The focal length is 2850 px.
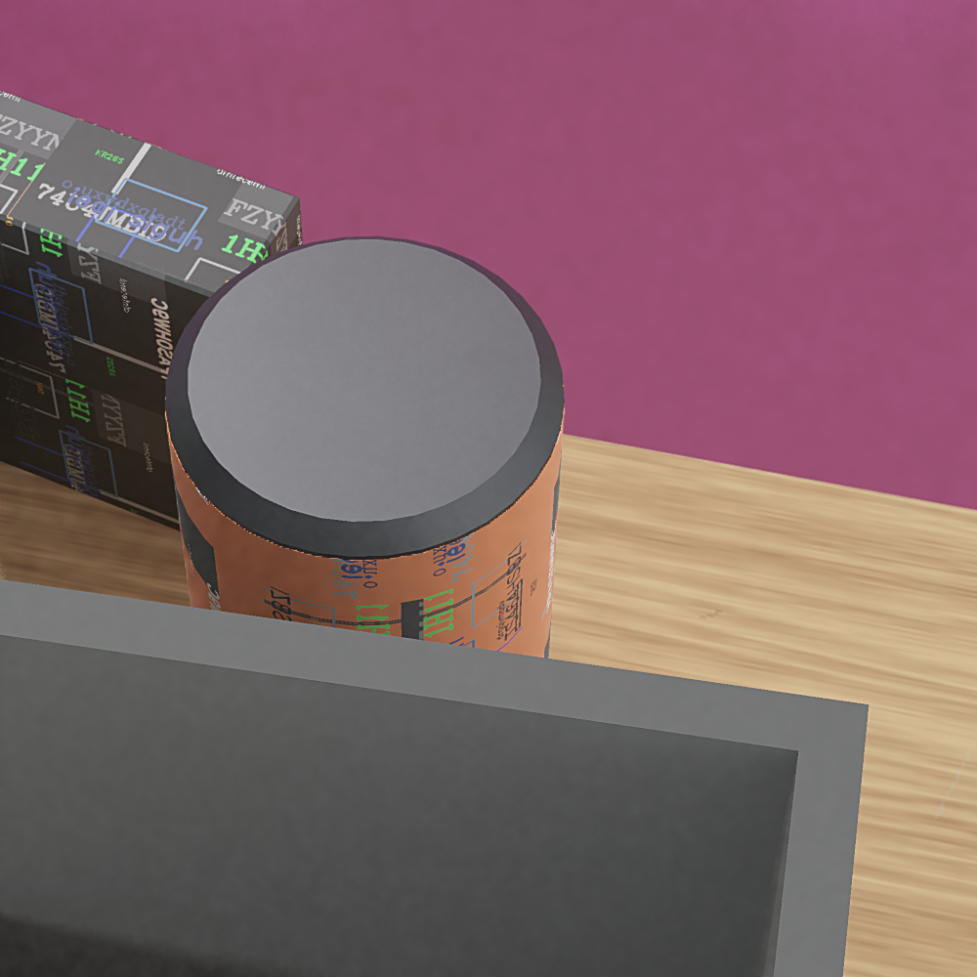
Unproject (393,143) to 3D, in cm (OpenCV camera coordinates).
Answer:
(-3.0, -10.9, 90.0)

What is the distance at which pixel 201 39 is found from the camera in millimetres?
880

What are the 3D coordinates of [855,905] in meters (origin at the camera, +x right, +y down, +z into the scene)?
(0.071, 0.080, 0.549)

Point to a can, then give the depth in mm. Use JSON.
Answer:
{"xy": [370, 446], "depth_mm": 459}

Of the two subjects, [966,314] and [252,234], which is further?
[966,314]

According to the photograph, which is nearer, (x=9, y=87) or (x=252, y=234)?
(x=252, y=234)

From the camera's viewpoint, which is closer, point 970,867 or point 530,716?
point 530,716

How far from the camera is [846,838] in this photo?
1.201 feet

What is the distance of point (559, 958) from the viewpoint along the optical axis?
17.15 inches

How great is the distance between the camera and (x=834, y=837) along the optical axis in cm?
36.6

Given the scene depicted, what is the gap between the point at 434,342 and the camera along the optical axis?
47.1 centimetres

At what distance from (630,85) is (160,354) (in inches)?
13.47

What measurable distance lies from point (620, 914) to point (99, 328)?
7.22 inches

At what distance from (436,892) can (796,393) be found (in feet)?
1.822

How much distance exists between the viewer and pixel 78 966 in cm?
46.7

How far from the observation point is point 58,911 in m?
0.450

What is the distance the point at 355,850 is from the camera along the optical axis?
41.7 centimetres

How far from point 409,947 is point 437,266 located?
0.116 m
